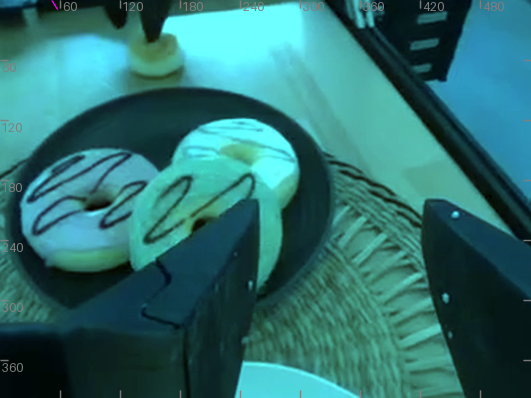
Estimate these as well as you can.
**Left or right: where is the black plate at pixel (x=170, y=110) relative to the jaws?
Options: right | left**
left

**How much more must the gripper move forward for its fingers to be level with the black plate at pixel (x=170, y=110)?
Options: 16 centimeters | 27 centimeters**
27 centimeters

